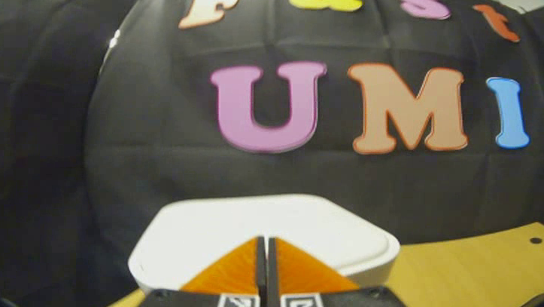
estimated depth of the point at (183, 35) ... 25.3 inches
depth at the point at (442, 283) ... 13.5 inches
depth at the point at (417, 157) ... 21.4 inches
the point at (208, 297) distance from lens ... 2.7 inches
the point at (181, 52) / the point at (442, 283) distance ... 39.3 inches
